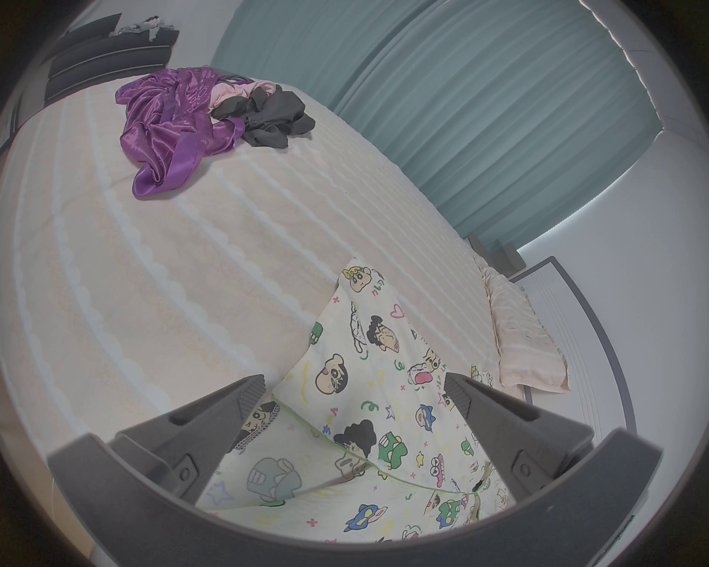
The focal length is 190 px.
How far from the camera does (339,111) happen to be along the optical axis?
1060 millimetres

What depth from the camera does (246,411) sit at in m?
0.075

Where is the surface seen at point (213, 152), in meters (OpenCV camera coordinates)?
(-0.220, -0.205, 0.220)

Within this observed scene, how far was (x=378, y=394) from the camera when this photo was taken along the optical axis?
0.205 meters

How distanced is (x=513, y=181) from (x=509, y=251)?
0.533m

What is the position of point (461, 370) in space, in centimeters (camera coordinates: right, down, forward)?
(23.0, 18.6, 35.1)

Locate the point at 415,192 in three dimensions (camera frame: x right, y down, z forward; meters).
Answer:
(0.328, -0.481, 0.920)

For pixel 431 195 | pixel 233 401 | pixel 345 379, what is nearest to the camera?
pixel 233 401

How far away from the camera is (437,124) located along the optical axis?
3.126 ft

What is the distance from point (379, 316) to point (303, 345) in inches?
4.85

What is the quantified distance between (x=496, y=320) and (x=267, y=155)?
901 mm

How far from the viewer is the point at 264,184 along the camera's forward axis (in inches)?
10.69

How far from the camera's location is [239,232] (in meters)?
0.207

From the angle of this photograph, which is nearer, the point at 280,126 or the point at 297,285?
the point at 297,285

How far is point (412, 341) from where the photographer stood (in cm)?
27.5

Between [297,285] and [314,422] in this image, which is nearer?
[314,422]

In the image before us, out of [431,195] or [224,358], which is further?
[431,195]

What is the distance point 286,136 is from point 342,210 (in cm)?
27.7

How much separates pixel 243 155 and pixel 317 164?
0.186 m

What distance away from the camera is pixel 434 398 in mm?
258

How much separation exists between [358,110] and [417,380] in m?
1.547

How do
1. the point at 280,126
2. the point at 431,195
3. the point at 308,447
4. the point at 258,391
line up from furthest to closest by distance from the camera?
the point at 431,195 > the point at 280,126 > the point at 308,447 > the point at 258,391

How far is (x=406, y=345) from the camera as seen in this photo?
0.274 meters
